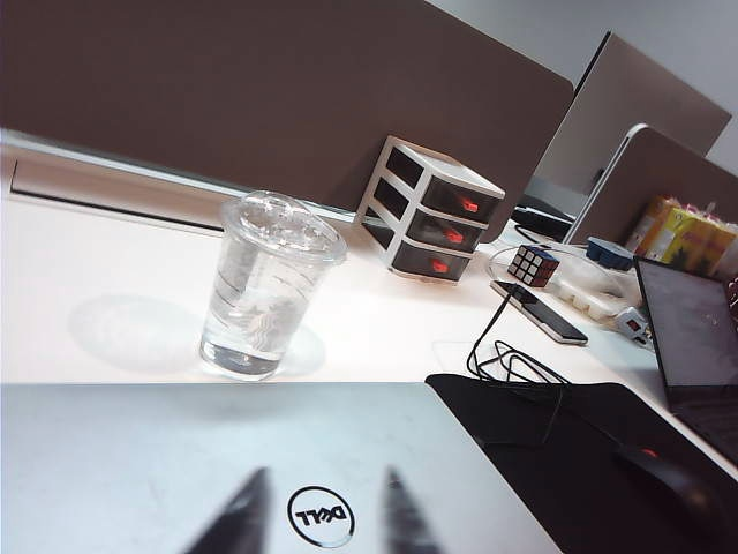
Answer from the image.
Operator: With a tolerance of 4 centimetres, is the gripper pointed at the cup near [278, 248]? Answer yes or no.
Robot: No.
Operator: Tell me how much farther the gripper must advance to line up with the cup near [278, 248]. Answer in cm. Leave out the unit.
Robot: 24.6
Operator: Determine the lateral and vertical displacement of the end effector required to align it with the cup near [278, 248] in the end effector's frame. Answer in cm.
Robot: 5.9 to the left; 7.1 down
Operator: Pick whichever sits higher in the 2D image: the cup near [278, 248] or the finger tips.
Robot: The cup near [278, 248].
